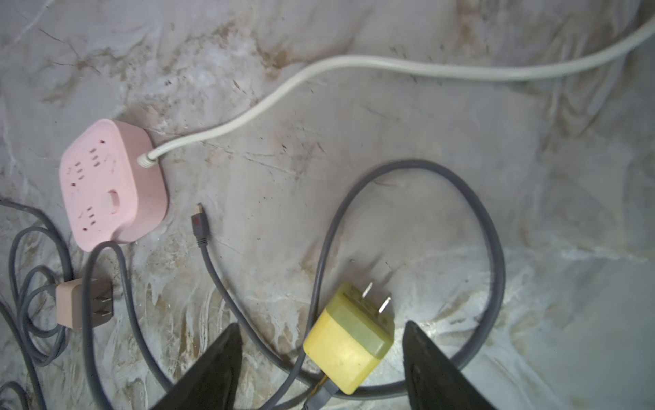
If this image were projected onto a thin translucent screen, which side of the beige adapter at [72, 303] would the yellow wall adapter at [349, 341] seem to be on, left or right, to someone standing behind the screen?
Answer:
left
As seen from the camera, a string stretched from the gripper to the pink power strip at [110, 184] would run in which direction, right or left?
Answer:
left
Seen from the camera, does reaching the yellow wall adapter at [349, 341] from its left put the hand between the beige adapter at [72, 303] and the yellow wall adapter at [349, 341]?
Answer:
yes
